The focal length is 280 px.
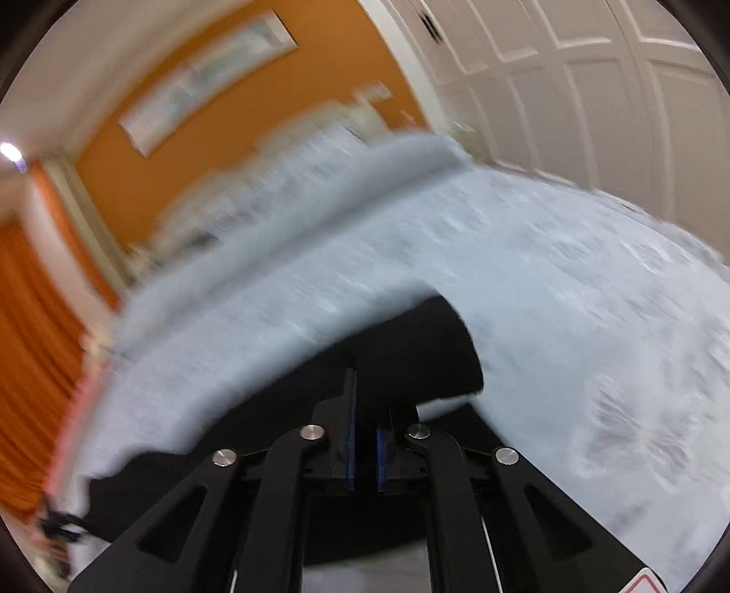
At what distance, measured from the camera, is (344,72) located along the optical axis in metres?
1.485

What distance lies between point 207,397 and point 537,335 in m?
0.538

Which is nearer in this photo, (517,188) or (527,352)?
(527,352)

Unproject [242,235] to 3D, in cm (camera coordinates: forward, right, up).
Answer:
(89.5, -43.5, 25.0)

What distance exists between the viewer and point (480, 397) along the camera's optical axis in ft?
0.759

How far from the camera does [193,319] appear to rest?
0.898 metres

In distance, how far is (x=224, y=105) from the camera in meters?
1.435

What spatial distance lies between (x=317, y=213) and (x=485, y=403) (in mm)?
729

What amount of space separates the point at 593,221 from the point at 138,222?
107.62 inches

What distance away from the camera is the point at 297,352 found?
42.5cm

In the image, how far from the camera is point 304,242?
840 mm

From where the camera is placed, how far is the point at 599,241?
0.906 ft

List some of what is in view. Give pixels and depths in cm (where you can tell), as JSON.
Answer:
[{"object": "black pants", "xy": [424, 346]}, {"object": "bedspread", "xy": [570, 297], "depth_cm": 25.1}]

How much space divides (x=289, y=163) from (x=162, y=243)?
1232mm

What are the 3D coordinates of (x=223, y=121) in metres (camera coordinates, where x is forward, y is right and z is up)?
(1.499, -1.018, 1.320)

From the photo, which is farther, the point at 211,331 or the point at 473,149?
the point at 473,149

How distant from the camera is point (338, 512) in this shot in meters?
0.182

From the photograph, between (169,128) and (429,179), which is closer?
(429,179)
